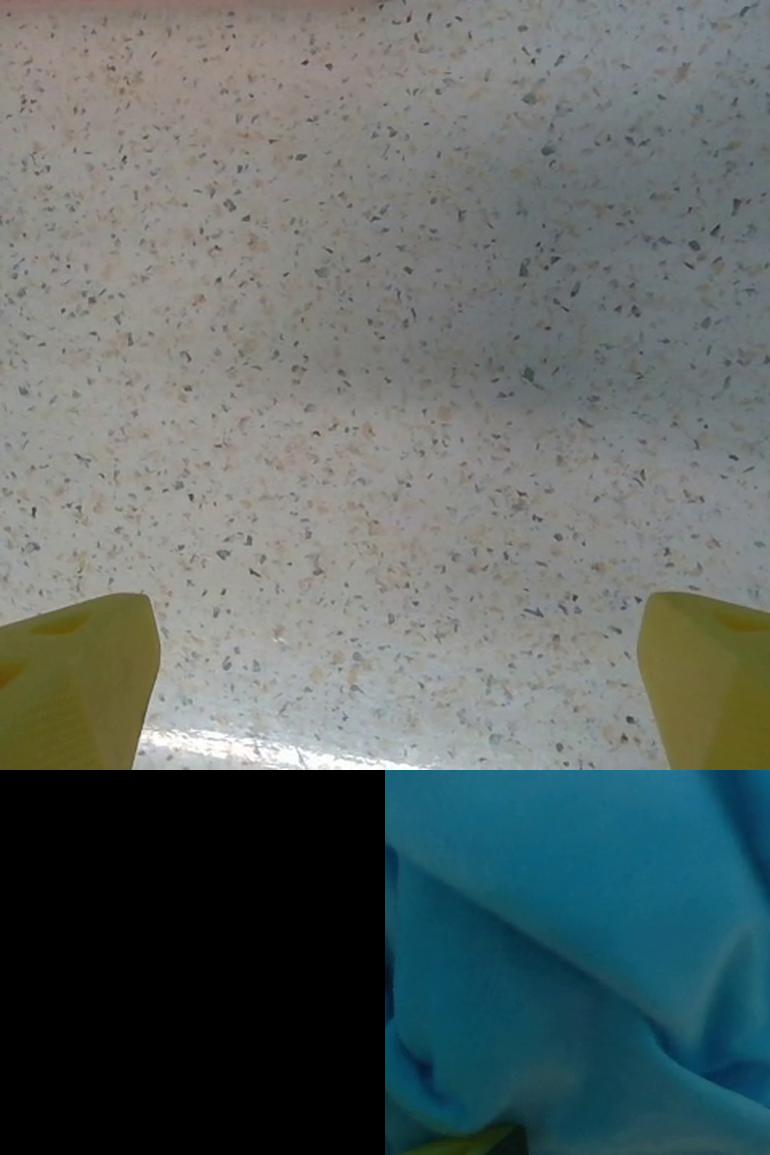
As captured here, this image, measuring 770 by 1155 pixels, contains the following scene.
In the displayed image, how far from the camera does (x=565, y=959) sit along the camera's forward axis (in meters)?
0.081

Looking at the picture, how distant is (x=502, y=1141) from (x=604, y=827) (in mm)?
52

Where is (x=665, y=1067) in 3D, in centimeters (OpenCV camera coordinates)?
(1.5, 1.8, 8.5)

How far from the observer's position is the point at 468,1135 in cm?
8.7

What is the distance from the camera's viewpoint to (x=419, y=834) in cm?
7.0

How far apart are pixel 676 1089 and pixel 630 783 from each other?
0.050 metres

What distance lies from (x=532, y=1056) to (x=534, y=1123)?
1.4 cm

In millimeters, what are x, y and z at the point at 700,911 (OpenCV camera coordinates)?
(19, -8, 78)

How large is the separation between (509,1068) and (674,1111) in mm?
29

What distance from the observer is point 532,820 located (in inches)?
2.78

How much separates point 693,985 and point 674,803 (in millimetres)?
29

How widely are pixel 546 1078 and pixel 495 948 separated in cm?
2.3

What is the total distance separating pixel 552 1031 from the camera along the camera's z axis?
84 mm

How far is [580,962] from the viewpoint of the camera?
77mm

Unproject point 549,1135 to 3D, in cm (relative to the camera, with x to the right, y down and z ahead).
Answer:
(-0.5, 3.1, 9.1)

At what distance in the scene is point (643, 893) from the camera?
0.076m

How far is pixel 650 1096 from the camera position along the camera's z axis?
0.282 ft

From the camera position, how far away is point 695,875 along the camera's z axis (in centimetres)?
7.8
